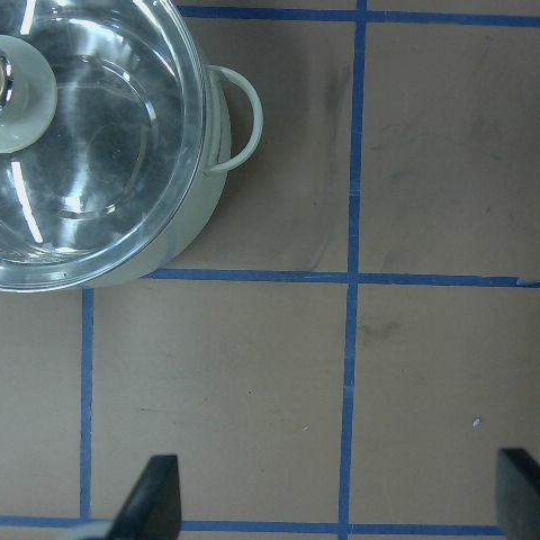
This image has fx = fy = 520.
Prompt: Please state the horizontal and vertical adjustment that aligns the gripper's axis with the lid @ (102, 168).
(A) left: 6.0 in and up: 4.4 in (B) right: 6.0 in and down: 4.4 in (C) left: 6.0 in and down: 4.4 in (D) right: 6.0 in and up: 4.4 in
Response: (A)

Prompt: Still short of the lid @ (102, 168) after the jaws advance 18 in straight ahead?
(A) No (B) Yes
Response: (A)

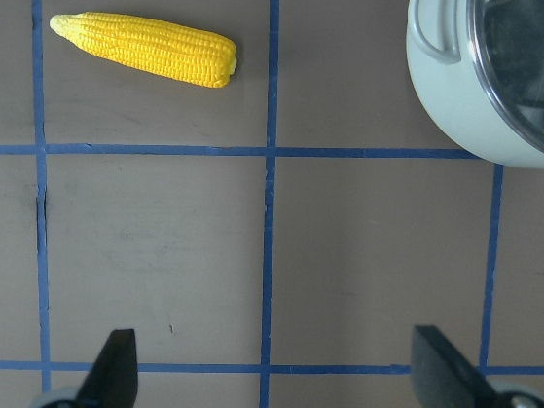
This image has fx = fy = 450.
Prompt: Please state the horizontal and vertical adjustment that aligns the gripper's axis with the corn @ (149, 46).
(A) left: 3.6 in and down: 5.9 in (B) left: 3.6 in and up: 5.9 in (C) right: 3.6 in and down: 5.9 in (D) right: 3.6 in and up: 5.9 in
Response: (B)

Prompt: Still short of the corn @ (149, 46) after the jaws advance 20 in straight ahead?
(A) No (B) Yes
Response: (A)

